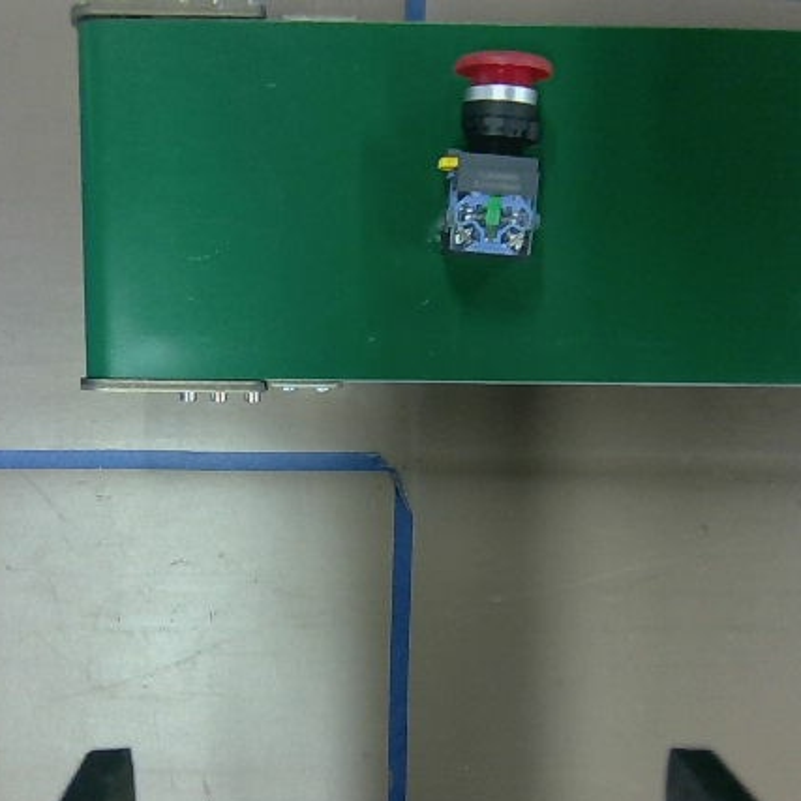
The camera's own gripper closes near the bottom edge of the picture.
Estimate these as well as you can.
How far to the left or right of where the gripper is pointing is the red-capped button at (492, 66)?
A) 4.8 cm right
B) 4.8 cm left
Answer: A)
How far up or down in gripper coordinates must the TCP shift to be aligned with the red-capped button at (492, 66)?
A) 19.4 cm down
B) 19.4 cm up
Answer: B)
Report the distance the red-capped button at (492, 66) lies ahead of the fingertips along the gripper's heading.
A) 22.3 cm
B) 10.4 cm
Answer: A)
